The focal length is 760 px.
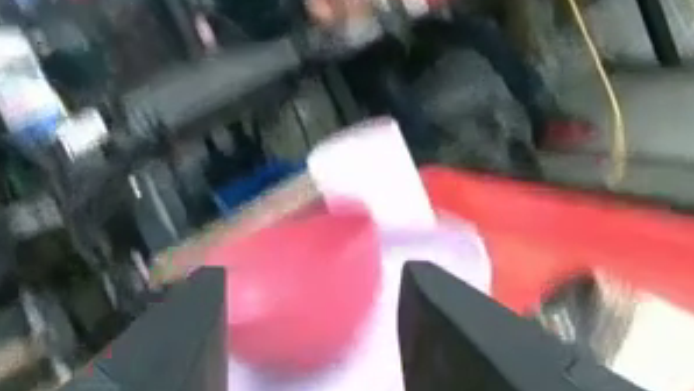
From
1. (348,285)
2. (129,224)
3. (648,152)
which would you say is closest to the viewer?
(348,285)

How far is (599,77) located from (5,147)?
11.470 ft

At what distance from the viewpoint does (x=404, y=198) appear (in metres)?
0.654

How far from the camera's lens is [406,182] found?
2.144 ft

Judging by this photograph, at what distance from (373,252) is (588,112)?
3140 mm

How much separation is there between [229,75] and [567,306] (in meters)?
0.909

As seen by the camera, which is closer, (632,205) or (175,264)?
(632,205)

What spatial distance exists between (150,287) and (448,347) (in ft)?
2.448

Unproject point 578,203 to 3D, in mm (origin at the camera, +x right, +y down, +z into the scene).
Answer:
(163, 5, 570)

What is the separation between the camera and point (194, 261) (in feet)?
2.764

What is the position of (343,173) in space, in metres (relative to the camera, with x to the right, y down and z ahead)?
(-0.005, -0.019, 0.636)

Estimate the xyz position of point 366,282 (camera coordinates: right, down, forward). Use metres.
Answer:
(0.011, 0.056, 0.499)

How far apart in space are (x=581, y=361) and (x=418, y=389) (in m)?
0.025

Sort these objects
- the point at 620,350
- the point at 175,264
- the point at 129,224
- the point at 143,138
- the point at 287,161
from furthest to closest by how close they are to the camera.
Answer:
1. the point at 287,161
2. the point at 129,224
3. the point at 143,138
4. the point at 175,264
5. the point at 620,350

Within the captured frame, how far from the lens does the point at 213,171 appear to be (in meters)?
3.783

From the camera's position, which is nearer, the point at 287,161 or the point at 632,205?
the point at 632,205

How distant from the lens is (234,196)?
364.6 cm

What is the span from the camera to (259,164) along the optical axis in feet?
12.522

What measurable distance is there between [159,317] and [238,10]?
368.7 centimetres

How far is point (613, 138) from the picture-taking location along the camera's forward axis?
3147 mm

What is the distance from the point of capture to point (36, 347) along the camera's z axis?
30.77 inches

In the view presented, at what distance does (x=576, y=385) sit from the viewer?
71mm
